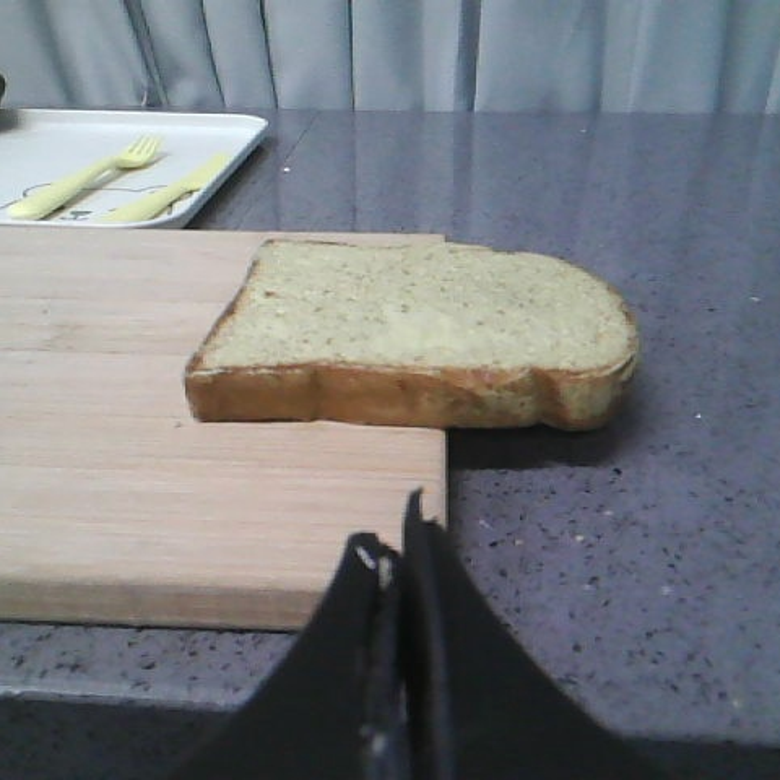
The remaining forward travel before the fingers are even with the bread is 154mm.
The lateral shift required before the jaws line up with the bread is 9mm to the right.
